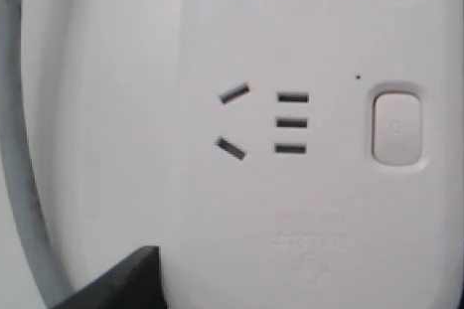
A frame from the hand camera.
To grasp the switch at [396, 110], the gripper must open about 0.011m.
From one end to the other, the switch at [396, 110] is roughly 0.017m.
